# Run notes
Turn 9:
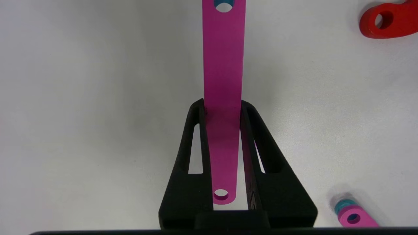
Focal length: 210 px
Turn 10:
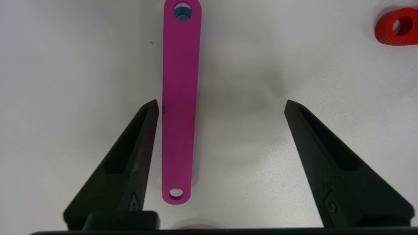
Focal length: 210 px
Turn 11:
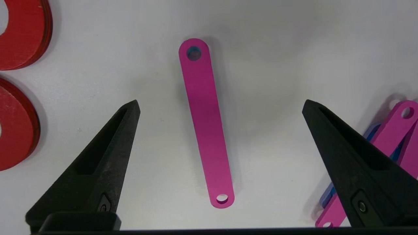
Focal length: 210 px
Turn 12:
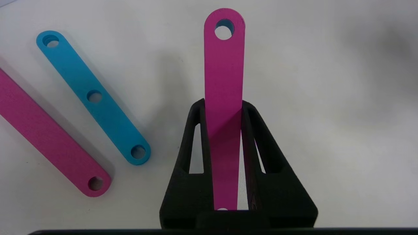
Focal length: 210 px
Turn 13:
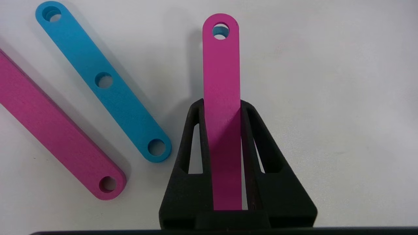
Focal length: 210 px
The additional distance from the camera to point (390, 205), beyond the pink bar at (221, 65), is 3.7 cm.
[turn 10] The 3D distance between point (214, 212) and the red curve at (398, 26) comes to 16.8 cm.
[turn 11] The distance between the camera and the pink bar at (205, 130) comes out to 15.2 cm.
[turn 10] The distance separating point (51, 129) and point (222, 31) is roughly 13.6 cm.
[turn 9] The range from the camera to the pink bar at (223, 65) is 10.7 cm.
